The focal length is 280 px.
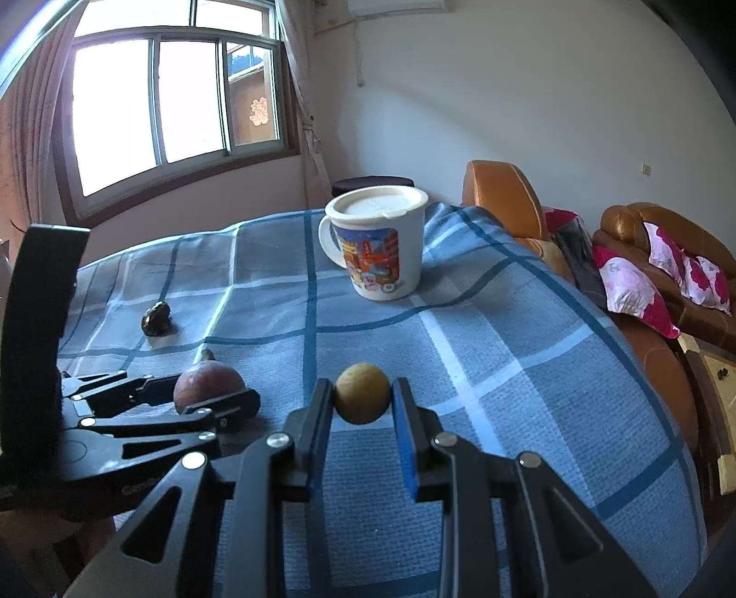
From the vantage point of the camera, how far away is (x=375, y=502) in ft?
0.41

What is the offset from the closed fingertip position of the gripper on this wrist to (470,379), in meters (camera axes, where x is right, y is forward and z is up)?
(0.073, 0.045, -0.006)

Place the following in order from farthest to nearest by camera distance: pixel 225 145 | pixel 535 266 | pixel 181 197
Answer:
1. pixel 225 145
2. pixel 181 197
3. pixel 535 266

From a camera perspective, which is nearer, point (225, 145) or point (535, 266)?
point (535, 266)

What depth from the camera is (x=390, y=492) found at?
0.421 feet

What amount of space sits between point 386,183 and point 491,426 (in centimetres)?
197.1

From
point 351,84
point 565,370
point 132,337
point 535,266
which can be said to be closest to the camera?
point 565,370

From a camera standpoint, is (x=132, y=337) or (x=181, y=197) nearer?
(x=132, y=337)

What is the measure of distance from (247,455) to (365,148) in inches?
101.34

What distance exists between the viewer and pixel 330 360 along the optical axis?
0.22 metres

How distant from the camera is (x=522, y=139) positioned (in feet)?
5.20

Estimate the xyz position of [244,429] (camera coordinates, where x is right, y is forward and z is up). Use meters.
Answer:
(-0.076, 0.165, -0.076)

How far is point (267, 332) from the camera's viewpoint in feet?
0.83

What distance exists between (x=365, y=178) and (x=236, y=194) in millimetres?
1037

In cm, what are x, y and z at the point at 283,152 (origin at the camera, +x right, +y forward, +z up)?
(-59.6, 189.7, 127.5)

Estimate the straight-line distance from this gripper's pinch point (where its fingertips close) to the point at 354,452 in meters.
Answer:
0.05

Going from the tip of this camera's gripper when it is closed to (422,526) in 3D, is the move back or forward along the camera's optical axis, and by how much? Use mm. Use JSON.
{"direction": "back", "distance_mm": 19}

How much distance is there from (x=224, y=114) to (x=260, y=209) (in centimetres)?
77.1

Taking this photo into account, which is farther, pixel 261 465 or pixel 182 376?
pixel 182 376

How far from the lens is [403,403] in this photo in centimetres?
9.9

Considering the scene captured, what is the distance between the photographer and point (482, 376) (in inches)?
6.66

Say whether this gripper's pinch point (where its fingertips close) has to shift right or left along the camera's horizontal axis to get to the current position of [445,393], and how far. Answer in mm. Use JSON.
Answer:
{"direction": "right", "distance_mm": 56}

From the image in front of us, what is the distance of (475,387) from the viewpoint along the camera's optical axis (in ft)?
0.55

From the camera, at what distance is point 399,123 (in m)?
1.92

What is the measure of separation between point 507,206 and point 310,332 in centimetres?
99.9

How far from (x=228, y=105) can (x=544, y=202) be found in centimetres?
245.1

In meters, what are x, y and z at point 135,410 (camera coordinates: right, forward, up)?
(-0.188, 0.171, -0.080)
